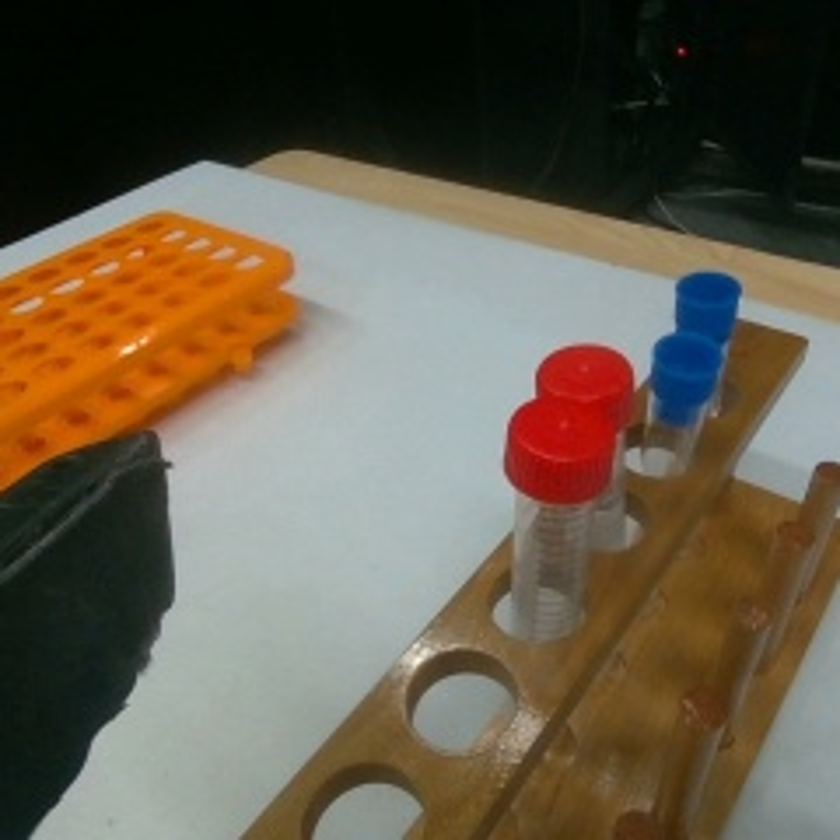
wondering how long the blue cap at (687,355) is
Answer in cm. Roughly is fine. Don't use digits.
Two centimetres
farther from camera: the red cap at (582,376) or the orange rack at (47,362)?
The orange rack
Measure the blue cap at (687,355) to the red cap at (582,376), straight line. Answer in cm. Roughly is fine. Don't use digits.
Four centimetres
